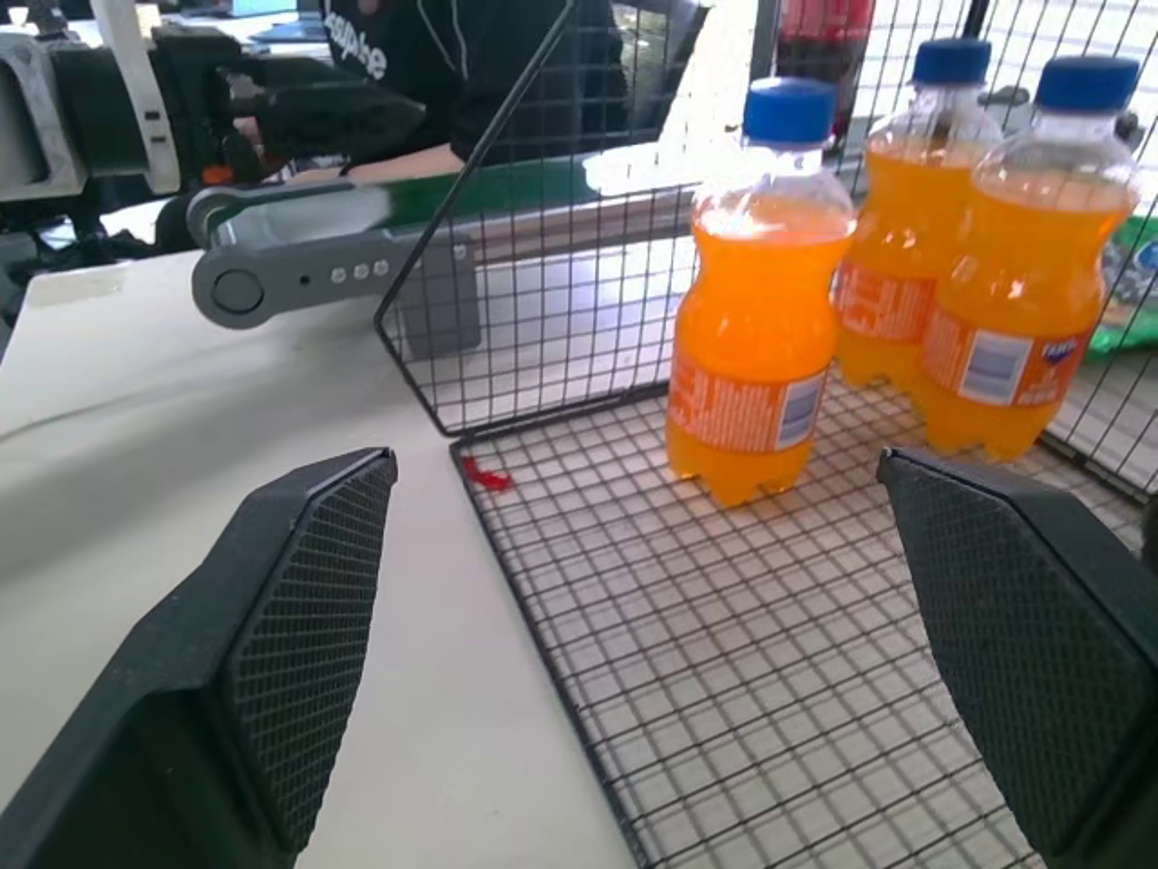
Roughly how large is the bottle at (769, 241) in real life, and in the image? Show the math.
True size: about 16.3 cm
Edges: (730, 506), (794, 80)
Apparent size = sqrt((794 - 730)^2 + (506 - 80)^2) = 431 px
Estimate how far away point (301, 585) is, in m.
0.07
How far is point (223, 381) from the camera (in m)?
0.40
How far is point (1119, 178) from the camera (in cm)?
26.0
